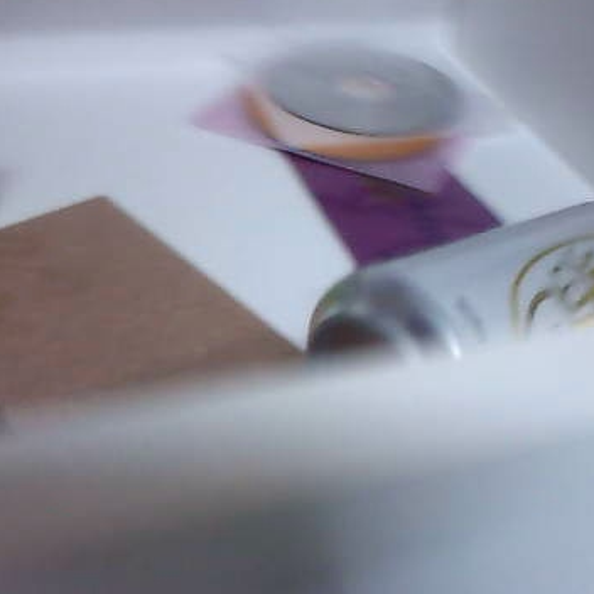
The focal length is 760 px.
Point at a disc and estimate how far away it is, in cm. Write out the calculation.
Pixel: (360, 91)
Opposite edges: (262, 77), (459, 105)
Span in the image = sqrt((459 - 262)^2 + (105 - 77)^2) = 199 px
Real span ≈ 11.6 cm
Distance from the camera = focal length * real span / span in the image = 760 * 11.6 / 199 = 44.3 cm
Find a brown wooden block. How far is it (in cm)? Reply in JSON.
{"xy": [64, 304], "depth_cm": 24.8}
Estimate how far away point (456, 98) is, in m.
0.464
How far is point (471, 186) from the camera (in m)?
0.395
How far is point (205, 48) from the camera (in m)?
0.467
